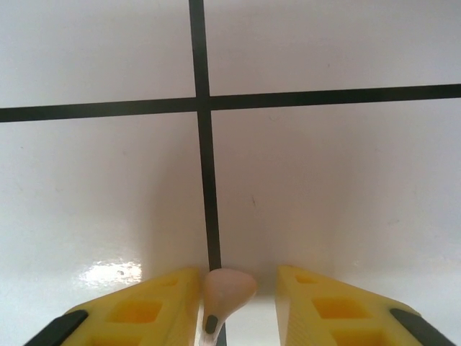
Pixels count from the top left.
For the fingers to point straight at the loose earbud at (229, 286), how much horizontal and vertical travel is needed?

left by 0.002 m, down by 0.001 m

